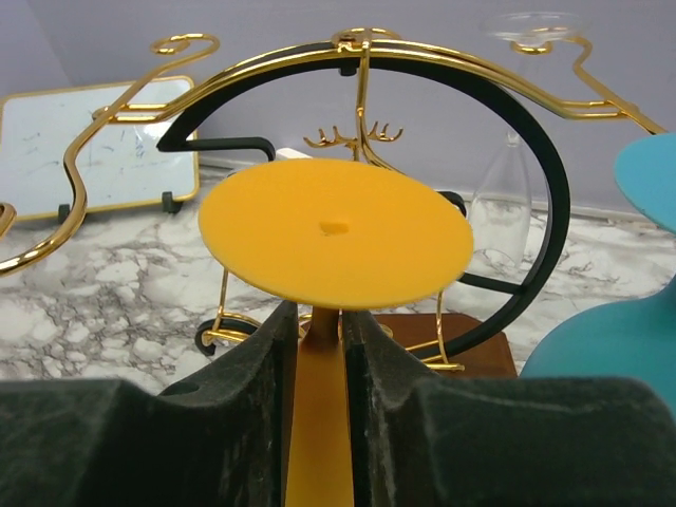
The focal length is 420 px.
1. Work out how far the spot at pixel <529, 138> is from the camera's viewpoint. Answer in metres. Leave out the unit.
0.215
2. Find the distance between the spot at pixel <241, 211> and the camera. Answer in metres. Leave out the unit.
0.119
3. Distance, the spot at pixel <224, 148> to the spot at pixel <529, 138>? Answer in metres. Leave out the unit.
0.164
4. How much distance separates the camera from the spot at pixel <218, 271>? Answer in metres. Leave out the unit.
0.512
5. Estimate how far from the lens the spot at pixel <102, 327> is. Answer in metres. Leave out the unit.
0.457
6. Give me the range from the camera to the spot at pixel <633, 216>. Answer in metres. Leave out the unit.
0.531
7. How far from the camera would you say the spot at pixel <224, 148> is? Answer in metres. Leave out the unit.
0.231
